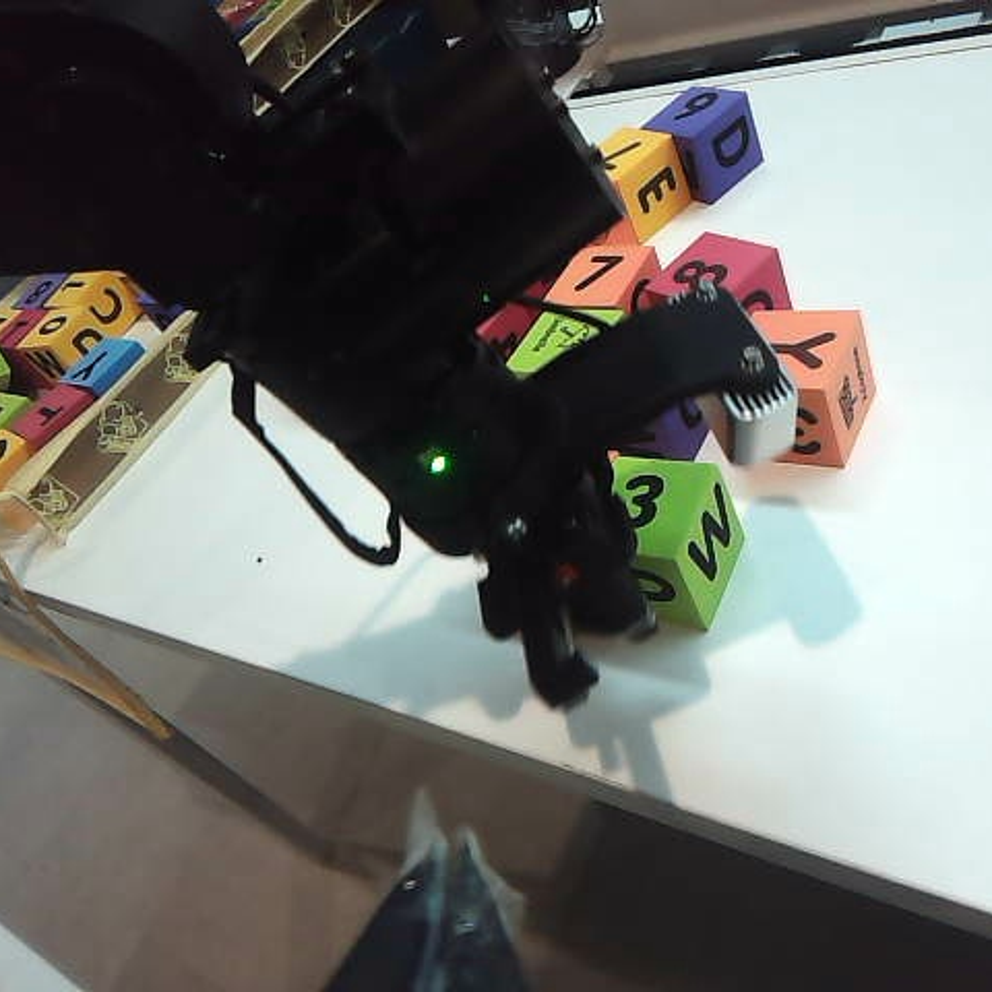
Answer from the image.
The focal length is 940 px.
is the gripper right of the green block at column 680, row 507
Reply YES or NO.
=> NO
Given the gripper's current pointing direction, how far ahead of the fingertips is the green block at column 680, row 507 (inches)?
=> The forward offset of the green block at column 680, row 507 from the gripper's fingertips along the approach axis is 10.4 inches.
